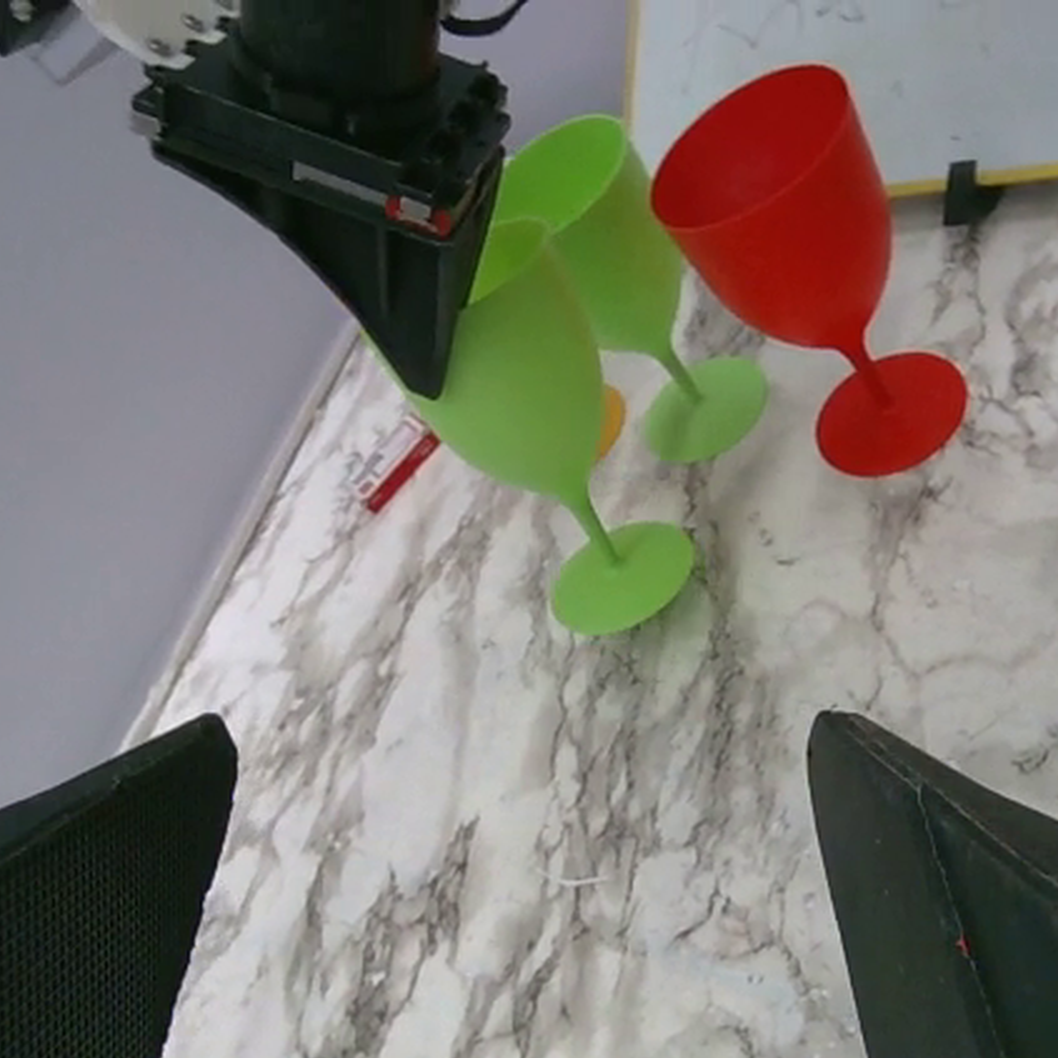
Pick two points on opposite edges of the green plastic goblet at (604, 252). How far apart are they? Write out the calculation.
True size ~ 18.2 cm
Endpoints: (540, 138), (718, 454)
Size in the image = sqrt((718 - 540)**2 + (454 - 138)**2) = 363 px
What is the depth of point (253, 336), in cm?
79.6
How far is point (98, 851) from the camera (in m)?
0.103
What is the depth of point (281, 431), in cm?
82.0
